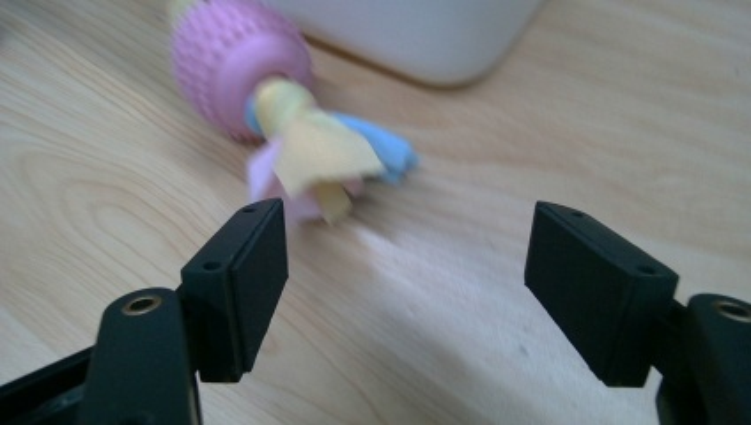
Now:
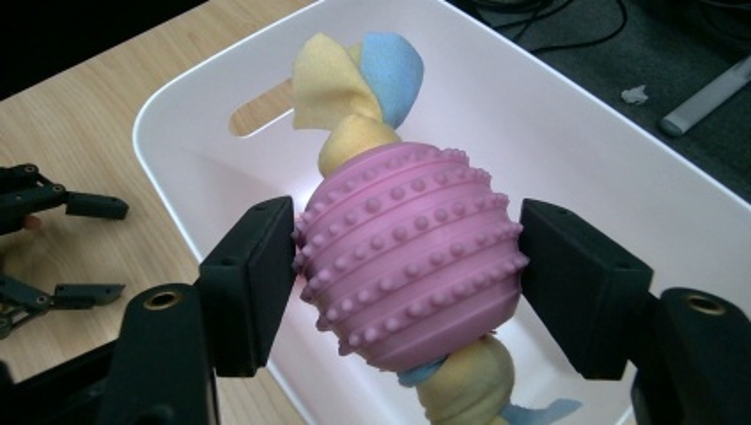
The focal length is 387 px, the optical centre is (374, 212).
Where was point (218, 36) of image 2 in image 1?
out of view
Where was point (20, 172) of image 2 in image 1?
out of view
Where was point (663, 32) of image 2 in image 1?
out of view
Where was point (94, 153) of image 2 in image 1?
out of view
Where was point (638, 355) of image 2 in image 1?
on the gripper
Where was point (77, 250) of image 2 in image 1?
out of view
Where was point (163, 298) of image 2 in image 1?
on the gripper
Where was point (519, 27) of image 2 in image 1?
out of view
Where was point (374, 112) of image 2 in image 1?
out of view
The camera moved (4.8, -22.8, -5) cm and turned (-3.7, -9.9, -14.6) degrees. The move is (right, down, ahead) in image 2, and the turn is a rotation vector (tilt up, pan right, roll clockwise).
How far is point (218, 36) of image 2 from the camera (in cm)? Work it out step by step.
Match in image 1: out of view, so can't triangulate
Depth by eye ~ 42.6 cm
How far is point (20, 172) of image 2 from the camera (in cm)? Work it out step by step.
Match in image 1: out of view, so can't triangulate
Depth by eye ~ 27.5 cm
